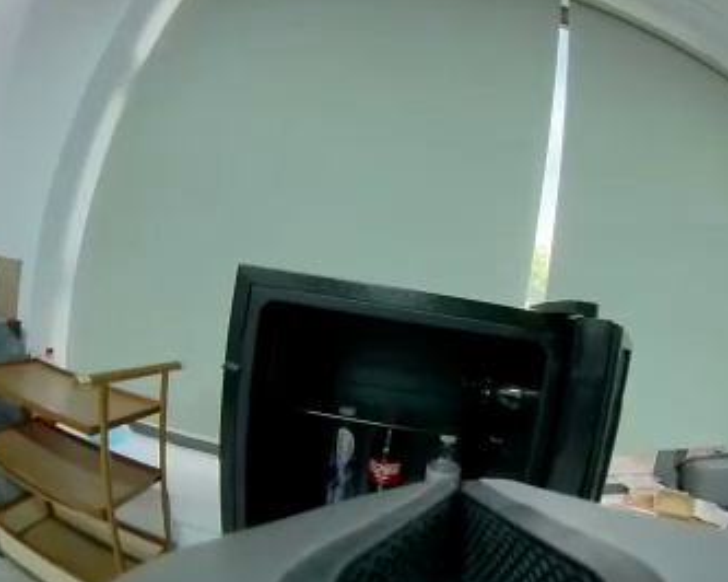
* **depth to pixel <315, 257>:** 1189 millimetres
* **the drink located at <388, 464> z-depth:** 544 millimetres
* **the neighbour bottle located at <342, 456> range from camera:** 584 millimetres
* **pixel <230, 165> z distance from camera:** 1253 millimetres
